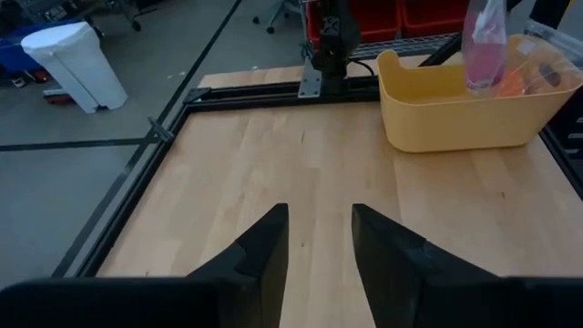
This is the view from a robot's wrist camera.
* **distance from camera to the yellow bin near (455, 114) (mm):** 447
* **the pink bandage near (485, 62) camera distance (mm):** 395
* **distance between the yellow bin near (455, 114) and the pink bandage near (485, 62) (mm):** 81
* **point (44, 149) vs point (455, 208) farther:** point (44, 149)
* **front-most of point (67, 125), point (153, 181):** point (153, 181)
